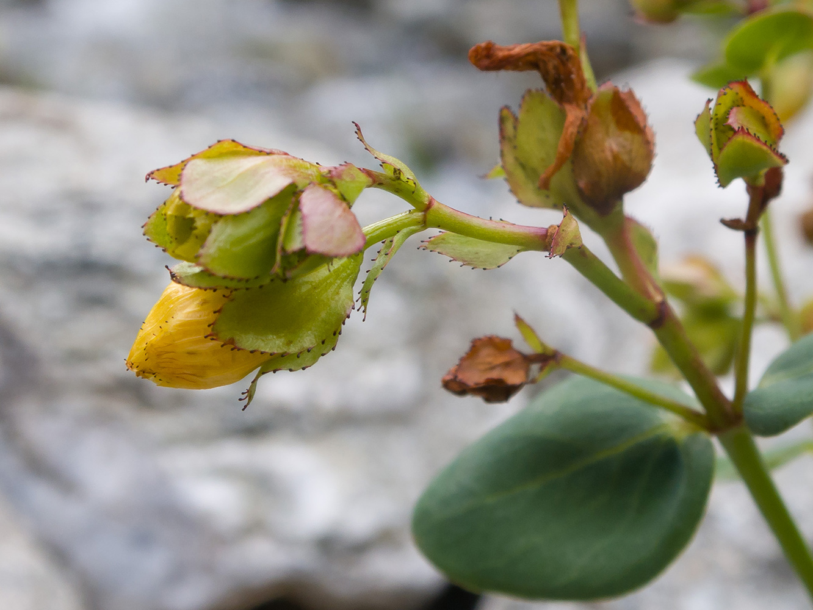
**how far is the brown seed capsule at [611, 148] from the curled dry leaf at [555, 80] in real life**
6 millimeters

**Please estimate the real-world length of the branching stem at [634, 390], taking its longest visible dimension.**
11 millimeters

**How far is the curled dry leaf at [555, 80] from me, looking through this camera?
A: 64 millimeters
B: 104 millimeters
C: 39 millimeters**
A

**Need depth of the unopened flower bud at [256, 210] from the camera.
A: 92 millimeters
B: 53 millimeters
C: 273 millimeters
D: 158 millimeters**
B

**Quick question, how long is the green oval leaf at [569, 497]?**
22 millimeters

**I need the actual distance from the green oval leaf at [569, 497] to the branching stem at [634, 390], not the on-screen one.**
10 millimeters

